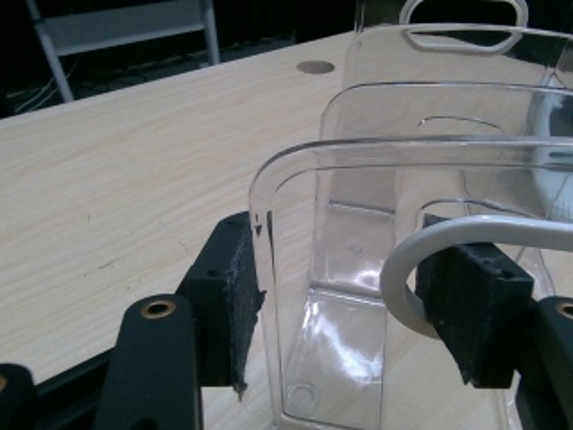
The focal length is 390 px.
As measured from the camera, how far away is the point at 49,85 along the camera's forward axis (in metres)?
1.91

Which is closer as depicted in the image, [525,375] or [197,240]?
[525,375]

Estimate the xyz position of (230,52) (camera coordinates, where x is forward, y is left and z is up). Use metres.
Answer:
(2.316, 0.331, 0.959)

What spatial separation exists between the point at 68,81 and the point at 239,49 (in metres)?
0.97

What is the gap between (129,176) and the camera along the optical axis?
0.32 meters

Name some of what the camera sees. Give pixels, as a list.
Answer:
- clear organizer (466,151)

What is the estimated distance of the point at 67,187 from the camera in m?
0.31

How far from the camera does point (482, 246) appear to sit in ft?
0.26

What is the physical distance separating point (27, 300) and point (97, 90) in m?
1.98

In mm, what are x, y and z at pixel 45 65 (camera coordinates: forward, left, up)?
(1884, 1135, 706)

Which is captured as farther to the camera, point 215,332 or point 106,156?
point 106,156

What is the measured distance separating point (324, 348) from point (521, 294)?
0.481 feet

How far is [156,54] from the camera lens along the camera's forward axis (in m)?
2.23

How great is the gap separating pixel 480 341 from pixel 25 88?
229.9 centimetres

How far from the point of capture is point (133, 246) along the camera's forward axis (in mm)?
261

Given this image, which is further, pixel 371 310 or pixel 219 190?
pixel 219 190

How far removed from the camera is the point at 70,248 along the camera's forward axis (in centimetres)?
26.1

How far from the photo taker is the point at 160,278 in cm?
24.0
